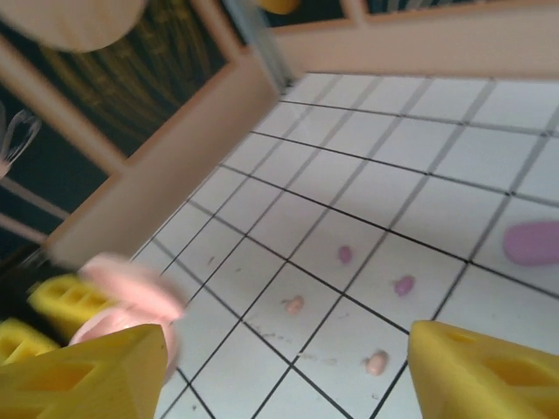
Input: Which is closer to the fingertips of the gripper in this image, the lid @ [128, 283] or the purple oval case @ [530, 243]?
Output: lid
Input: Hey, can you tell whether the gripper is left or right of the pink charging case @ [144, 296] in this picture?
Output: right
Input: Say the robot moves its gripper 40 mm forward in the direction it's pointing. Would the fingertips end up past where they'd be level with the pink charging case @ [144, 296]?
Output: no
